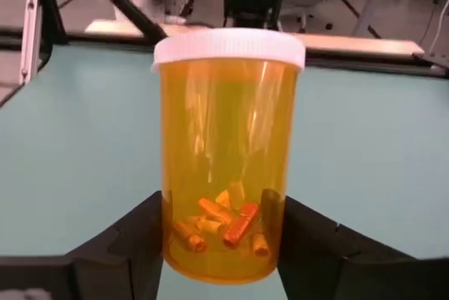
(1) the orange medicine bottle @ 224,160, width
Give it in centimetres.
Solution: Something like 3.9 centimetres.
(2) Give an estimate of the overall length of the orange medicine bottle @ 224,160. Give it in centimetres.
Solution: I'd put the orange medicine bottle @ 224,160 at 6.9 centimetres.
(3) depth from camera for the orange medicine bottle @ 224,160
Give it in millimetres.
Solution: I'd say 76 millimetres.
